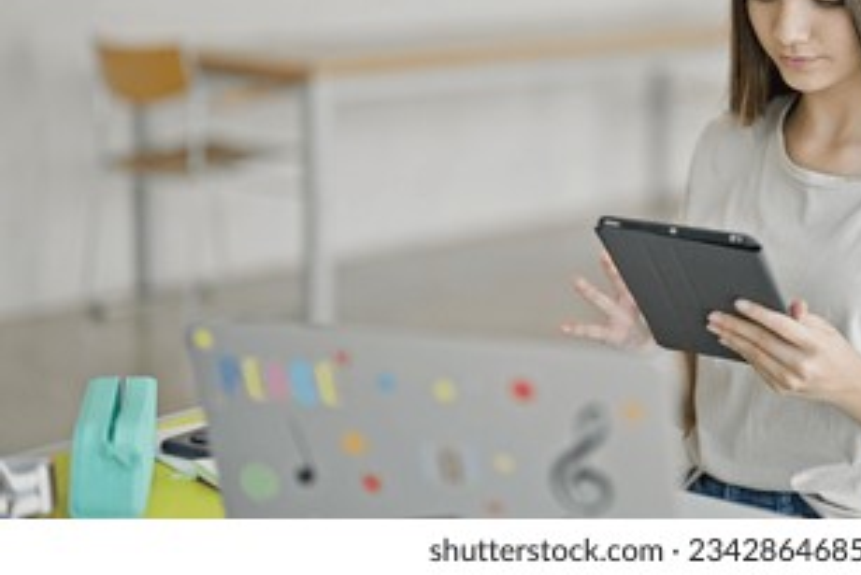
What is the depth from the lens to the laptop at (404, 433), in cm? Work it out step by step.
Opposite edges: (206, 420), (670, 420)
Real span across the line of sight ≈ 27.3 cm
Span in the image = 670 - 206 = 464 px
Focal length ≈ 3120 px
Distance = focal length · real span / span in the image = 3120 · 27.3 / 464 = 183.6 cm
